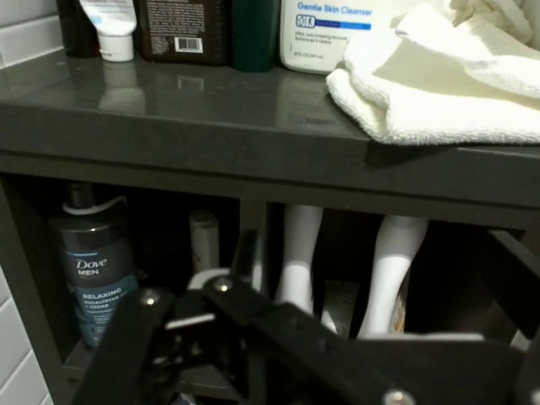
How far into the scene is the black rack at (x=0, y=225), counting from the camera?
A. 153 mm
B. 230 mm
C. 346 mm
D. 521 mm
C
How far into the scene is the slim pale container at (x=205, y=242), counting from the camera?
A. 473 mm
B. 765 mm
A
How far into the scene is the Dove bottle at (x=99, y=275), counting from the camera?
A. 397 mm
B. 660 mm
A
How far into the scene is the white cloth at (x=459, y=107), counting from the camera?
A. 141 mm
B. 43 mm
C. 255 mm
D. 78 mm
C
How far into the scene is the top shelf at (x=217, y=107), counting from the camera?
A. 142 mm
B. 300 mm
B
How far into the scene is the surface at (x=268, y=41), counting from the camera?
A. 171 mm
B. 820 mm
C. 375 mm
C
